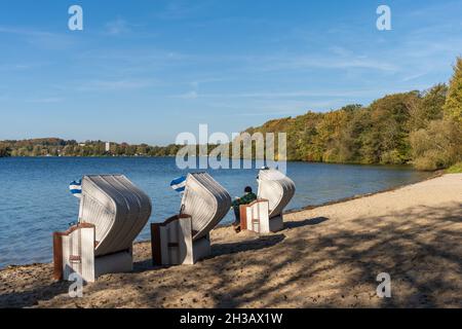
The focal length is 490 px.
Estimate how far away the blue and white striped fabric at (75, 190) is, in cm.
912.9
